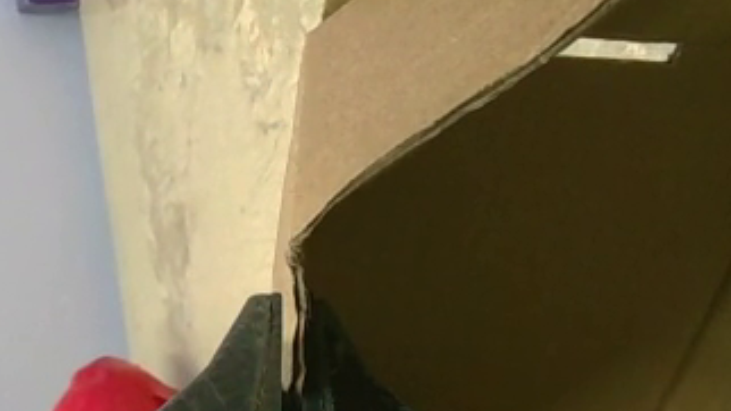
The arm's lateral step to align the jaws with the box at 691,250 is 8 centimetres right.
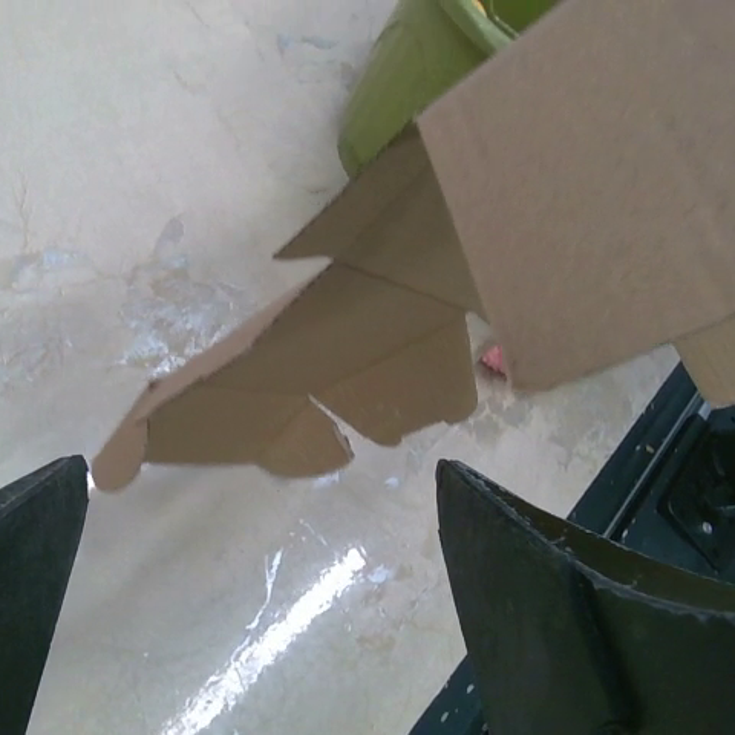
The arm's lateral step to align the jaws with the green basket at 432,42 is 10 centimetres right.
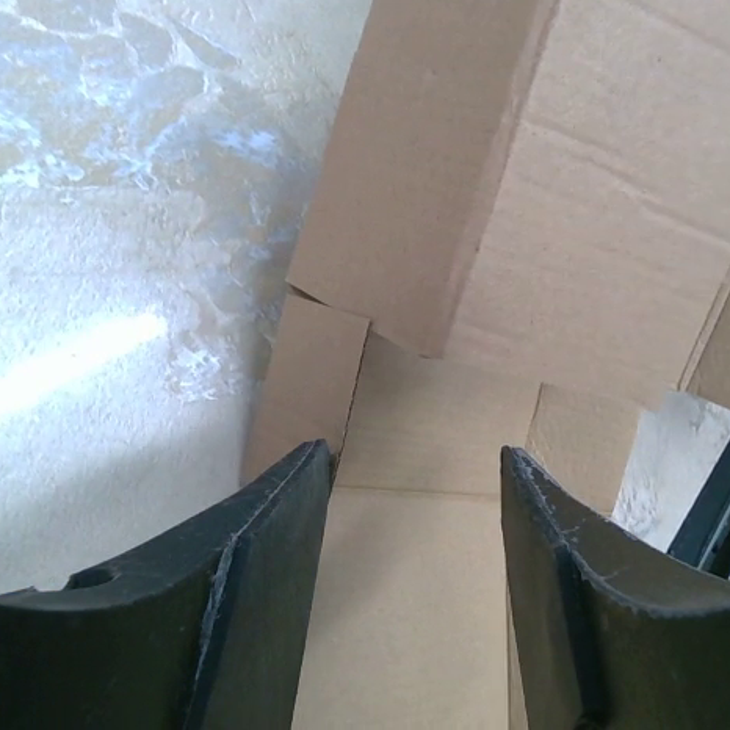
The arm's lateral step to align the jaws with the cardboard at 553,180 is 3 centimetres right.
